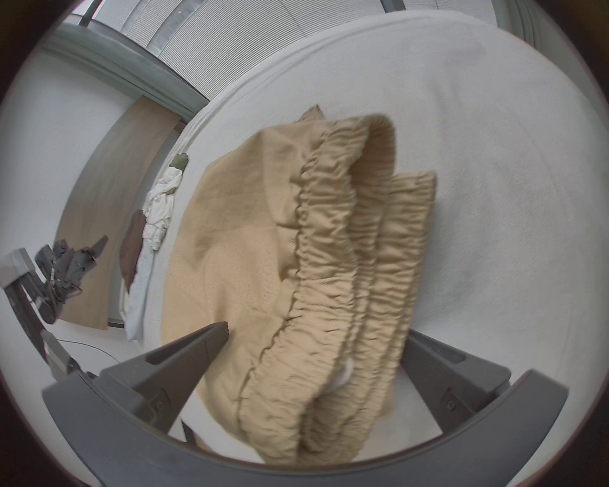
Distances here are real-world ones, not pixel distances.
The direct distance between pixel 434,335 and pixel 297,98 works out to 296 mm.
The direct distance between pixel 438,241 and pixel 267,138 works out to 123 mm.
The direct distance between pixel 230,232 and pixel 281,146 works out to 85 mm.
From the viewpoint of this photo, pixel 230,232 is 138 mm away.
The photo places pixel 281,146 at a depth of 93 mm.
The estimated depth of pixel 438,241 from the camera is 71 mm.
